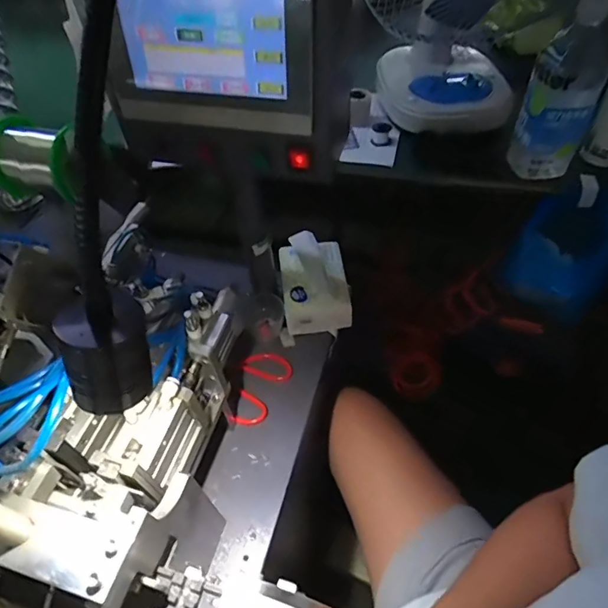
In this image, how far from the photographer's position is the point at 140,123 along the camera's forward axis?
1.541 feet

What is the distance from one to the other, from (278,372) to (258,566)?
23.1 centimetres

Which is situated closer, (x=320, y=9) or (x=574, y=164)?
(x=320, y=9)

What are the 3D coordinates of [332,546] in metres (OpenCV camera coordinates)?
(0.062, 0.540, 1.010)

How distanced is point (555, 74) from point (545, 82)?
1.5 centimetres

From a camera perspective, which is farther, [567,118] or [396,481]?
[396,481]

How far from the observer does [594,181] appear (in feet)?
2.009

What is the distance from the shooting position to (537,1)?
2.480 ft

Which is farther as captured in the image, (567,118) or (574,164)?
(574,164)

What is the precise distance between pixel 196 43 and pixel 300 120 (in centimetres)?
11.1

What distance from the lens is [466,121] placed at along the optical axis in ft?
2.205

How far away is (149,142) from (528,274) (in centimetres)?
64.9

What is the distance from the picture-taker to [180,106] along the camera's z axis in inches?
17.64

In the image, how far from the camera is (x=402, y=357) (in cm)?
123.1

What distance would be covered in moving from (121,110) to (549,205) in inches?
21.75

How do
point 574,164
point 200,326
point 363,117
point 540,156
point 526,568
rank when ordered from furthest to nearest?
point 363,117 → point 574,164 → point 540,156 → point 200,326 → point 526,568

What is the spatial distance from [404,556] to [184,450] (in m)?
0.303

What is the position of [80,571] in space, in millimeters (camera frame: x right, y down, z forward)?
(-143, 171, 290)

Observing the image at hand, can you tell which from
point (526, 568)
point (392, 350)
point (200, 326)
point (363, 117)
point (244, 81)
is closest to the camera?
point (526, 568)

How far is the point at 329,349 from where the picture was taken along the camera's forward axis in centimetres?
66.2

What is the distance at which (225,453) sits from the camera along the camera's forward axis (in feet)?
1.823

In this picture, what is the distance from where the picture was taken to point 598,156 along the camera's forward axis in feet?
2.078

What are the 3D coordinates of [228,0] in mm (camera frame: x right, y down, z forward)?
(-61, -248, 370)
